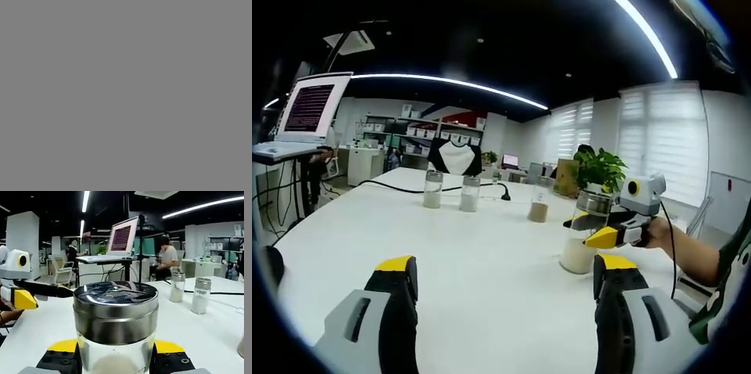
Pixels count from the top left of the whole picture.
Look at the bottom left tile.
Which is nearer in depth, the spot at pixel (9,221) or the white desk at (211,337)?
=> Closer: the white desk at (211,337)
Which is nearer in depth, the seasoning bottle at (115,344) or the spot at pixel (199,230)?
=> Closer: the seasoning bottle at (115,344)
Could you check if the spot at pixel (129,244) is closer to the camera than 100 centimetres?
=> Yes.
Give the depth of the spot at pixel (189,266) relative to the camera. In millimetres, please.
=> Somewhere near 3133 millimetres.
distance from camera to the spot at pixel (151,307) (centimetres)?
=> Its depth is about 6.6 centimetres.
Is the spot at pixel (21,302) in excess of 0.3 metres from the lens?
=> No.
